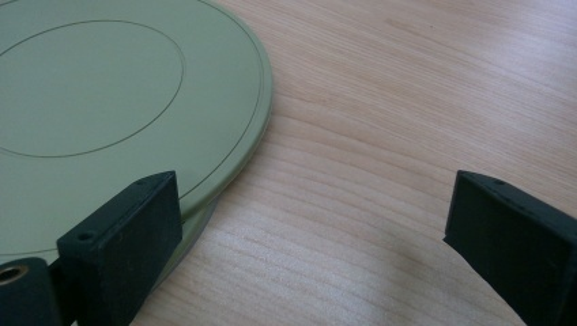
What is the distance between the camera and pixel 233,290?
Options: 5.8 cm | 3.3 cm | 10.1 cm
10.1 cm

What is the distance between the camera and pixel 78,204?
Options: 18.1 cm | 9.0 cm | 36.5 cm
9.0 cm

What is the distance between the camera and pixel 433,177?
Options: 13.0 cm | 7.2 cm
13.0 cm

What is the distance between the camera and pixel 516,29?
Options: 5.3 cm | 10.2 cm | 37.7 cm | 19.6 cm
19.6 cm

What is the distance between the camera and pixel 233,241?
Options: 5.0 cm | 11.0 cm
11.0 cm

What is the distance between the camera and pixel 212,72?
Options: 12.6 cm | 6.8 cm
12.6 cm

